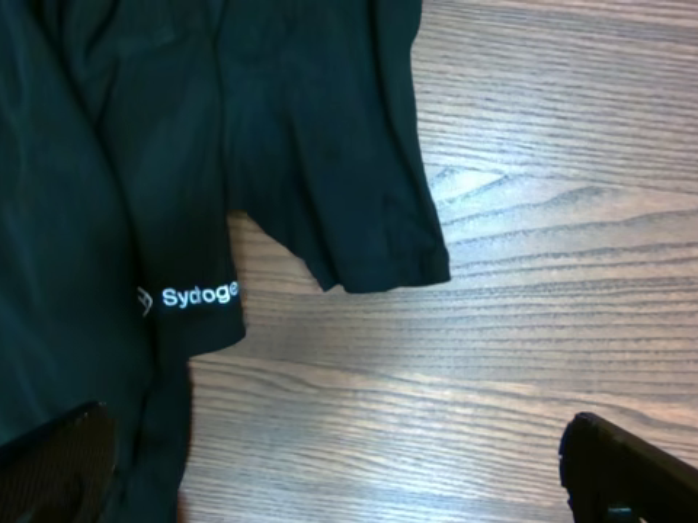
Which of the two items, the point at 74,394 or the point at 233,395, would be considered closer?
the point at 74,394

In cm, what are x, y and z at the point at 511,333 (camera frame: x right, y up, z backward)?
(9.4, -4.2, -27.4)

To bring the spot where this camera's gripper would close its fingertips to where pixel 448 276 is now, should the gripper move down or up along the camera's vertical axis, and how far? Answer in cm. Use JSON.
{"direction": "up", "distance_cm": 2.6}

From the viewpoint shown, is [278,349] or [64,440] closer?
[64,440]

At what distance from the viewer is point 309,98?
0.24m

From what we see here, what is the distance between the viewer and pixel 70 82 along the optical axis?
9.04 inches

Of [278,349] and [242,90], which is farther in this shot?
[278,349]

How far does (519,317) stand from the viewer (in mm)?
273

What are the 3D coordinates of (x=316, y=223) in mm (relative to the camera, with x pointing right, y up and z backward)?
(-17, 20, -247)

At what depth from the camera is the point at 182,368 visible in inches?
10.53

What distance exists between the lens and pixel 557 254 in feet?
0.89

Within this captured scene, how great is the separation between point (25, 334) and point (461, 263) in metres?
0.24

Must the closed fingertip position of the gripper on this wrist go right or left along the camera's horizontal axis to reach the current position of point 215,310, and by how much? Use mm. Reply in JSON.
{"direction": "left", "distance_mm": 70}

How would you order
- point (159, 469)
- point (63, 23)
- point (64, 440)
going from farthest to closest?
point (159, 469)
point (63, 23)
point (64, 440)

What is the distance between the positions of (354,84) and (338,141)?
0.101 feet

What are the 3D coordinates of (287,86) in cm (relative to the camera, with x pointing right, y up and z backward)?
(-3.2, 8.9, -24.1)

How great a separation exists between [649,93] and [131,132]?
0.923 feet

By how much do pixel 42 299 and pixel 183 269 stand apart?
2.72 inches

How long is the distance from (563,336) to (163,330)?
22.6 cm

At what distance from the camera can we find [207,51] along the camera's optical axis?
24.3 cm

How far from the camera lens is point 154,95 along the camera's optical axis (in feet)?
0.80

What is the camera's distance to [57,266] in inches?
9.06

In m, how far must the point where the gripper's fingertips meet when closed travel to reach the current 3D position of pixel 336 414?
0.19

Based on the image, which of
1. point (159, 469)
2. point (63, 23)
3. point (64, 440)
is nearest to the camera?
point (64, 440)

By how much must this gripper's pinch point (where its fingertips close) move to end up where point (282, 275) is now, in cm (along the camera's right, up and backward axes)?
(-3.6, 2.6, -17.6)

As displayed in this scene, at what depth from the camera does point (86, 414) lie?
8.5 cm

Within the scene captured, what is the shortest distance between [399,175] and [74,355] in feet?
0.63
